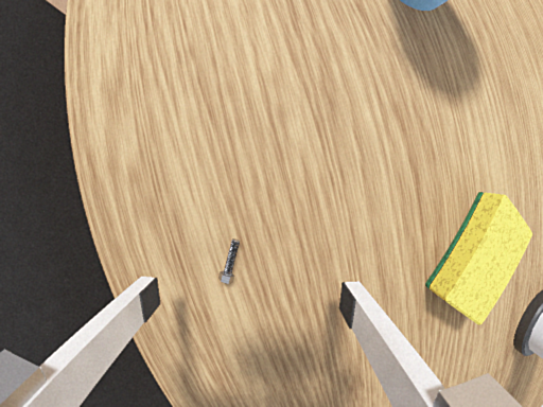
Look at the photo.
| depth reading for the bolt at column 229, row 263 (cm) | 17.6 |
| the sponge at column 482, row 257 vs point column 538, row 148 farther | point column 538, row 148 |
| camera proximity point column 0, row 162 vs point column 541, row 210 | point column 541, row 210 |
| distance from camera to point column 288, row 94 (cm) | 17.1 |
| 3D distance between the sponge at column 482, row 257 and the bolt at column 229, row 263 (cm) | 18.5 |
